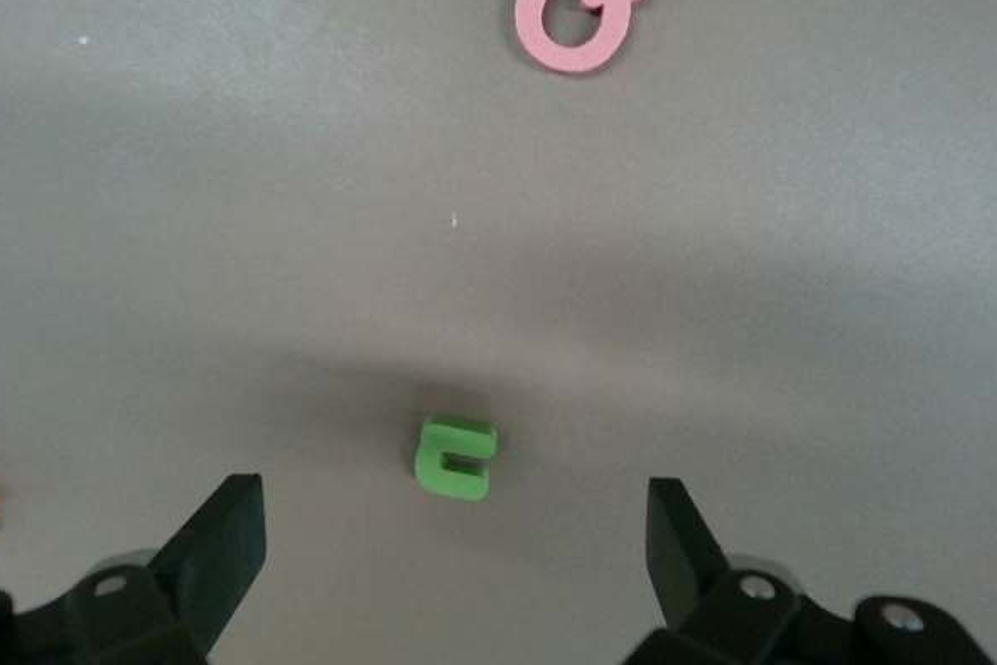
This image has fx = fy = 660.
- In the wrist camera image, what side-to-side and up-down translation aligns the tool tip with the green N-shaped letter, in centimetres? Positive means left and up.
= +0.5, +0.4
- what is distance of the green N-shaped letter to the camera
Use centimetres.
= 20.7
